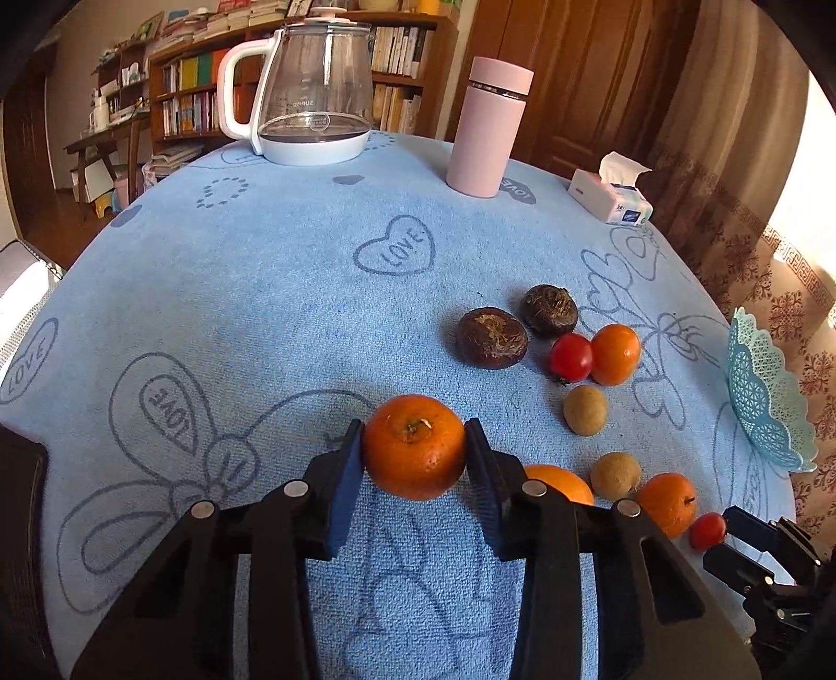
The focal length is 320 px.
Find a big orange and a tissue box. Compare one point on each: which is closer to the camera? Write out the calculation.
Big orange: pixel (413, 438), depth: about 9.9 cm
Tissue box: pixel (616, 204), depth: about 35.1 cm
Comparison: 9.9 < 35.1
Closer to the camera: big orange
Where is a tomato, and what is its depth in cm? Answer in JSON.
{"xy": [570, 357], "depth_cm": 16.7}
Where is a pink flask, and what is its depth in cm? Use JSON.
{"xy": [495, 98], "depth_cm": 23.8}
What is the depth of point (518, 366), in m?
0.181
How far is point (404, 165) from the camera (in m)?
0.347
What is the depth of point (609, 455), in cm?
13.2
